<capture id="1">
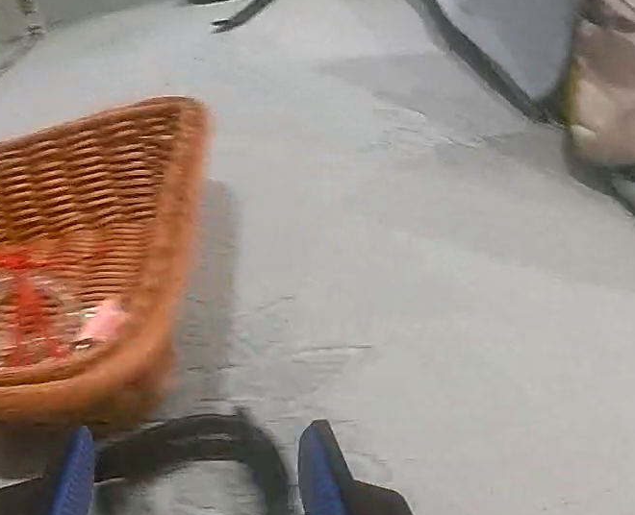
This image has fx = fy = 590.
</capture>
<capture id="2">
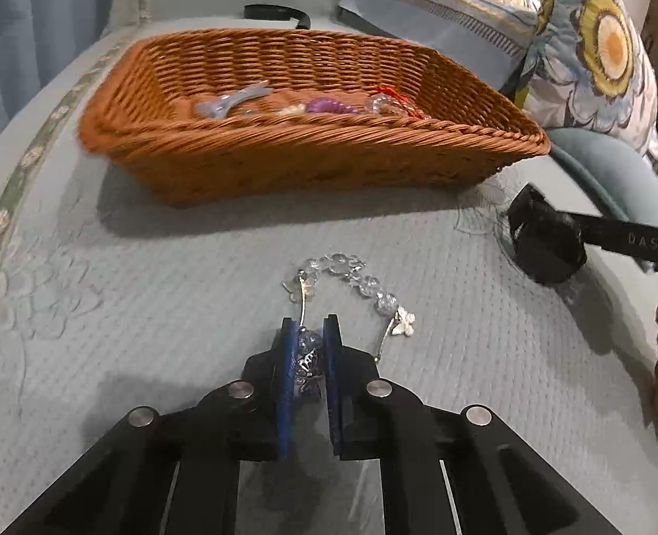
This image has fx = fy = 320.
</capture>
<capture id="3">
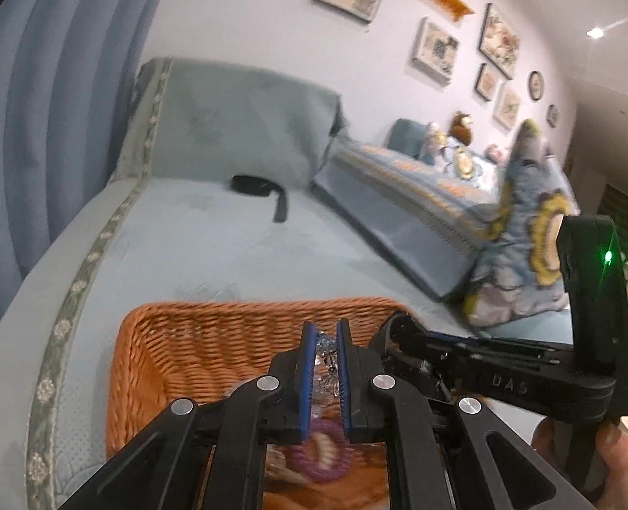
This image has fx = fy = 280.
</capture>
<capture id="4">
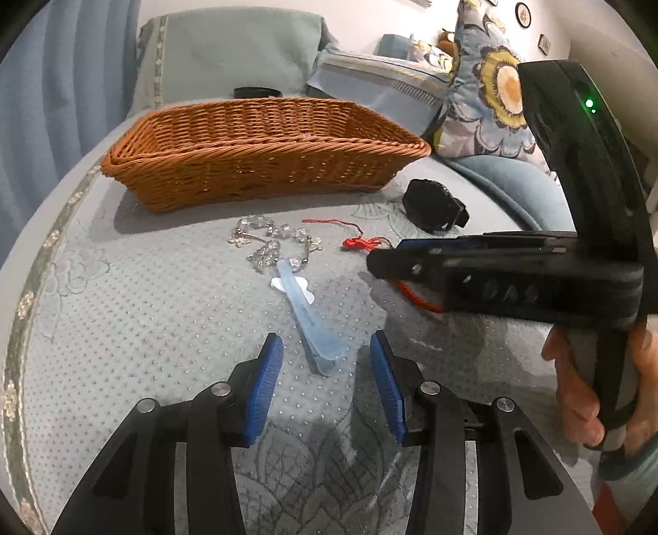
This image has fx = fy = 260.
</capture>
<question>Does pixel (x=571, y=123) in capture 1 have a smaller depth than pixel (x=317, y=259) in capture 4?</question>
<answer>no</answer>
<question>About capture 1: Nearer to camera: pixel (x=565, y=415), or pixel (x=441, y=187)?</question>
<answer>pixel (x=565, y=415)</answer>
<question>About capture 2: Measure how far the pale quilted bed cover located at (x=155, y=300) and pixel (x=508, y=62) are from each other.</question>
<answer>0.601 m</answer>
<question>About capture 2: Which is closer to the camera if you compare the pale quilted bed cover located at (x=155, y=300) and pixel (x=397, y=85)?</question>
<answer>the pale quilted bed cover located at (x=155, y=300)</answer>
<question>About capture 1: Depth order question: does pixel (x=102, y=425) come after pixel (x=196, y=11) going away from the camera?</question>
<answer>no</answer>
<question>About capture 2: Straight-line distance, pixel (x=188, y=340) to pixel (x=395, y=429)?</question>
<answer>0.092 m</answer>
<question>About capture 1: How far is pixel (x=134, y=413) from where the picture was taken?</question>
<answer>0.213 m</answer>
